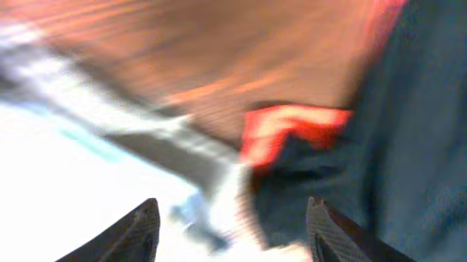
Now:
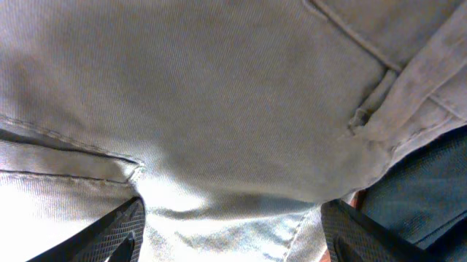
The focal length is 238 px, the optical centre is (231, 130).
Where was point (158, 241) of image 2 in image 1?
out of view
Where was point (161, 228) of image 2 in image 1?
out of view
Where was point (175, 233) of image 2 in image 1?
out of view
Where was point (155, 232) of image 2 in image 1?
out of view
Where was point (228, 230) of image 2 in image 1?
out of view
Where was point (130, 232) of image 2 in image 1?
on the gripper
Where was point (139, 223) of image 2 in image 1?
on the gripper
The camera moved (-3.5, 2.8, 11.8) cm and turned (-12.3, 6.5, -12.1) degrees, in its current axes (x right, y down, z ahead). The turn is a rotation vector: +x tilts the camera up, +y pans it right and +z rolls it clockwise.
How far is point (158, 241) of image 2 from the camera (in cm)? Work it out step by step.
Match in image 1: out of view, so can't triangulate
Depth: about 11.1 cm
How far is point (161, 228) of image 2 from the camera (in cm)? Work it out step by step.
Match in image 1: out of view, so can't triangulate
Depth: about 10.7 cm
